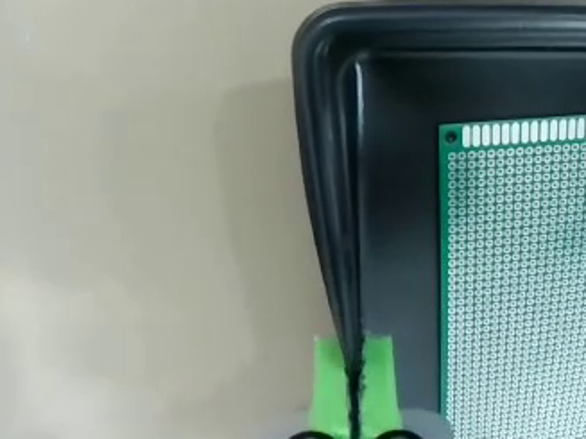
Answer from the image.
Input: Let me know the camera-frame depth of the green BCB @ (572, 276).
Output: 17.1 cm
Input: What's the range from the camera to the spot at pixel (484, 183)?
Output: 15.8 cm
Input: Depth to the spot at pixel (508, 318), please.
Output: 17.7 cm
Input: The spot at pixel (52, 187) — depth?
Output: 16.4 cm
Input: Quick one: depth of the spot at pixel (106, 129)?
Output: 15.7 cm
